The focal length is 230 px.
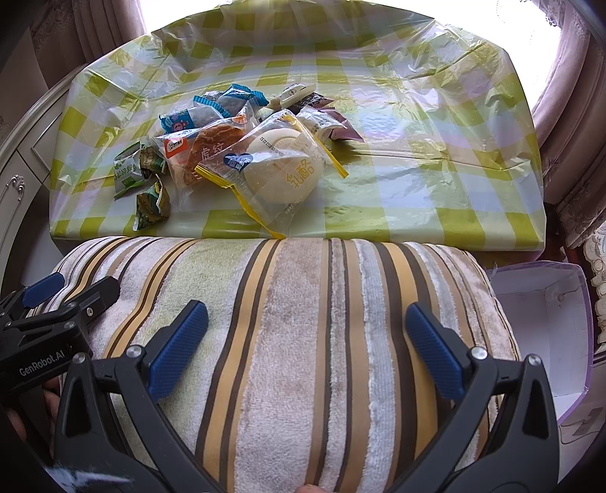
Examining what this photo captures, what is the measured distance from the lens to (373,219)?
0.205 metres

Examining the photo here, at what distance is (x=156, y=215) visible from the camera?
20.4 cm

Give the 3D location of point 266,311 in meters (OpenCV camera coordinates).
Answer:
(-0.019, 0.036, 0.107)

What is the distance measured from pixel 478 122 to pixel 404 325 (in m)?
0.372

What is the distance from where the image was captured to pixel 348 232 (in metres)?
0.198

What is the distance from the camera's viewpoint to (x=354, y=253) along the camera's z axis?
0.468 feet

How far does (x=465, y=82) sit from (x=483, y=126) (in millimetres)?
104

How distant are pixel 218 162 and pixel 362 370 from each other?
0.175 metres

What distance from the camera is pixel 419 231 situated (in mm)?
196

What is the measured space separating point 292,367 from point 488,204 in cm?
27.2

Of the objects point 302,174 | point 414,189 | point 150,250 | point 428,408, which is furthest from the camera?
point 414,189

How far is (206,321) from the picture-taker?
103 mm

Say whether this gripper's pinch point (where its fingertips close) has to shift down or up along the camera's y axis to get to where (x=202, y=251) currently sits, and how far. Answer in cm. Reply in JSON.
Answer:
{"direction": "up", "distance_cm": 2.6}

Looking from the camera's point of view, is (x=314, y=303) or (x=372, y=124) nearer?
(x=314, y=303)

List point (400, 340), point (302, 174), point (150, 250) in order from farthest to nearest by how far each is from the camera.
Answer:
1. point (302, 174)
2. point (150, 250)
3. point (400, 340)

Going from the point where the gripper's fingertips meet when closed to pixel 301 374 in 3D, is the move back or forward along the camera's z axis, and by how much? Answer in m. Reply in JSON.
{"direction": "back", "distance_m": 0.045}

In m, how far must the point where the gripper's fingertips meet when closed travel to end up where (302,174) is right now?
0.104

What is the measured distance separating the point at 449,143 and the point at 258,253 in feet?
0.975

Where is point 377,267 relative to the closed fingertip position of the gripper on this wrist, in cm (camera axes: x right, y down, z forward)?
(4.0, -1.8, 0.2)

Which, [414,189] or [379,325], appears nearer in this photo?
[379,325]

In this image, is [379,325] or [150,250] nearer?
[379,325]

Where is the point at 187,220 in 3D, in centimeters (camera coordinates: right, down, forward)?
(-12.0, -1.6, 21.2)

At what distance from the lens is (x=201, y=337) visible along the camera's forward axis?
0.095m

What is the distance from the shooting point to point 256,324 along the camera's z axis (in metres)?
0.102

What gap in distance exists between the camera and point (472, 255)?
0.198 metres

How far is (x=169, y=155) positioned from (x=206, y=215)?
0.071m

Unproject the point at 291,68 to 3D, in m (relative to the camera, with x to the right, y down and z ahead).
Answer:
(-0.031, -0.356, 0.400)
